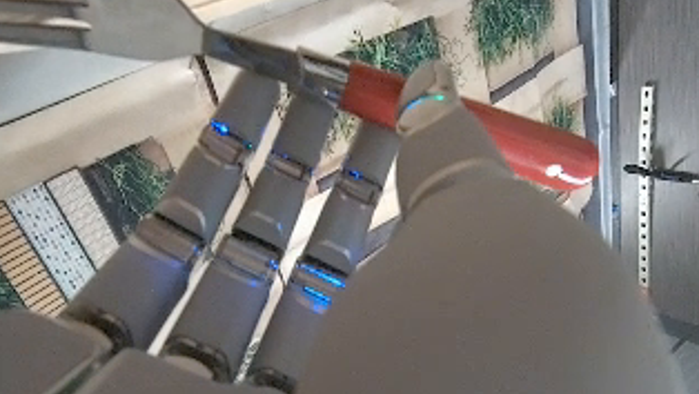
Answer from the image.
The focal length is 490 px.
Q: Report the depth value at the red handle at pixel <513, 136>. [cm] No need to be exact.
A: 16 cm.
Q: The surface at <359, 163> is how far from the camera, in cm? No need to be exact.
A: 16 cm.
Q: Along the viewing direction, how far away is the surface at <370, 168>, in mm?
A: 157 mm.
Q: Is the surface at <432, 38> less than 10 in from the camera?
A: No.
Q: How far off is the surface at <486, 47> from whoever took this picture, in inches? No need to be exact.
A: 28 in.
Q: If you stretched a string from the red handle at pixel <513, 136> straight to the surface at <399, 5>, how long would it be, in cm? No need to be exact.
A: 50 cm.
